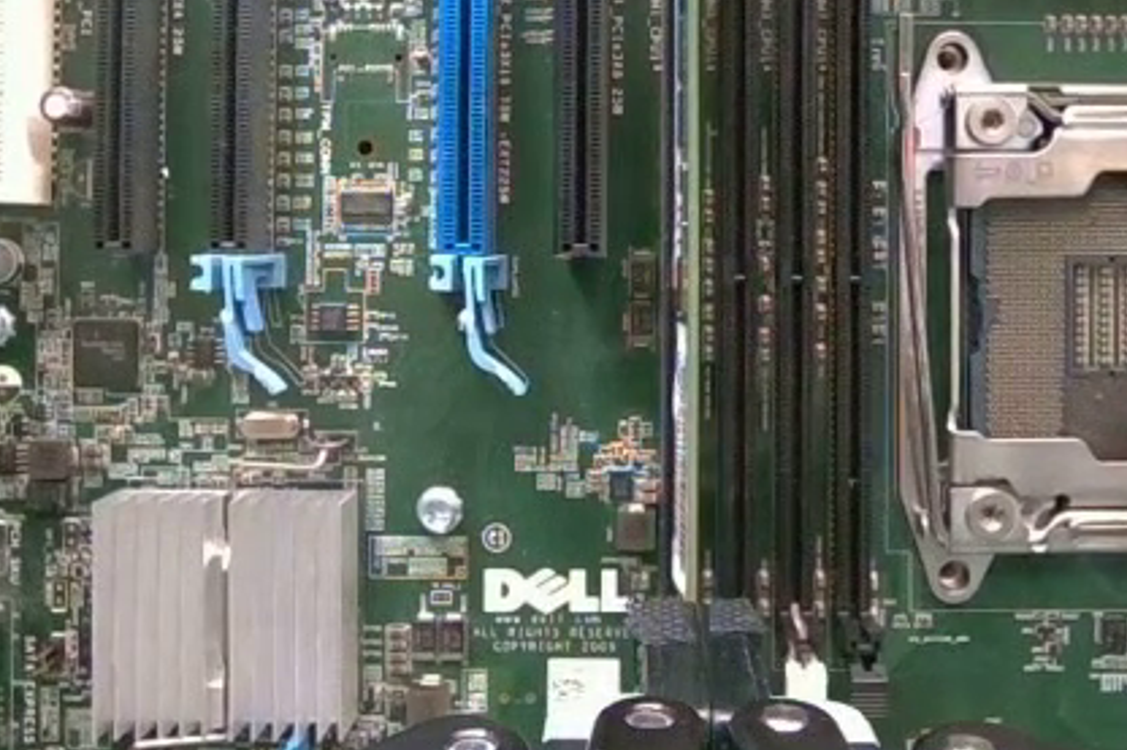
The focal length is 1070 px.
Q1. What horizontal direction, left or right, takes the CPU socket to the heatsink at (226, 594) in this picture?
A1. left

Q2. In this photo, which way must the heatsink travel vertically to reach the CPU socket: up or down?
A2. up

Q3. Which direction, right or left, would a robot push the motherboard at (570, 120) to get it to the CPU socket?
A3. right

Q4. To get to the motherboard at (570, 120), does the CPU socket need to travel up or down in the frame?
A4. up

Q5. Does the heatsink measure over 2.7 cm across? Reply YES or NO.
A5. YES

